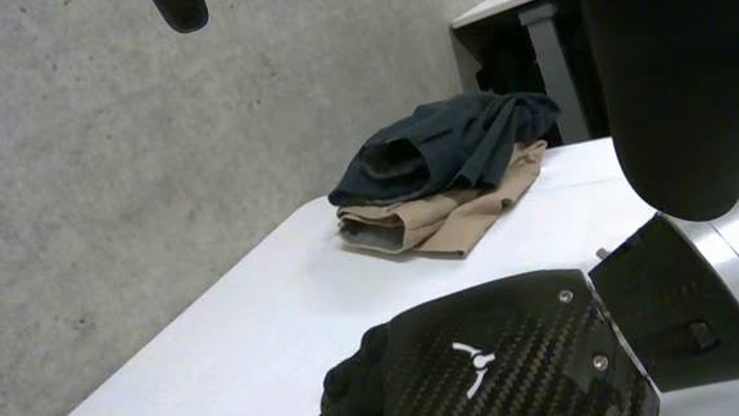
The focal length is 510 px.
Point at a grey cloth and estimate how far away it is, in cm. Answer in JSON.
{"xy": [456, 141], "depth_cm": 57.4}
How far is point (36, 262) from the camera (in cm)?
57.5
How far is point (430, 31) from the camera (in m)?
1.597
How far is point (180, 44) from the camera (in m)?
0.802
